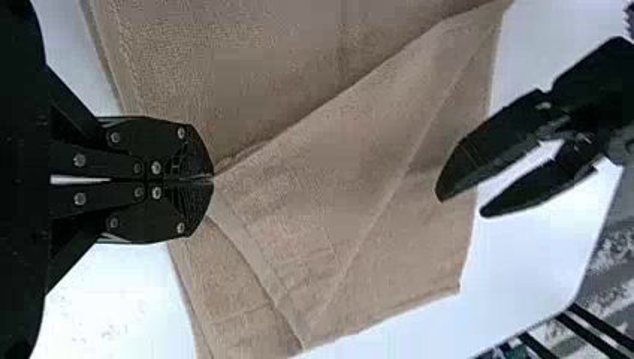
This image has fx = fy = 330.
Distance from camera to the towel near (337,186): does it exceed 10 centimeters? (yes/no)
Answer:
Yes
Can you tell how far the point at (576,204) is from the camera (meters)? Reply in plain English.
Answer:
From the lens, the point at (576,204) is about 0.499 meters away.
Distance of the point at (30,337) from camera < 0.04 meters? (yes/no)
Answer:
No
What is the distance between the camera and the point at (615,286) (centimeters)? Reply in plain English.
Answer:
The depth of the point at (615,286) is 300.6 centimeters.
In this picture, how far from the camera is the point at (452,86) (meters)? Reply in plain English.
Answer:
The estimated depth of the point at (452,86) from the camera is 0.301 meters.
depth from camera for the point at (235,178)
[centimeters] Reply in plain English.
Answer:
The distance between the lens and the point at (235,178) is 25.3 centimeters.
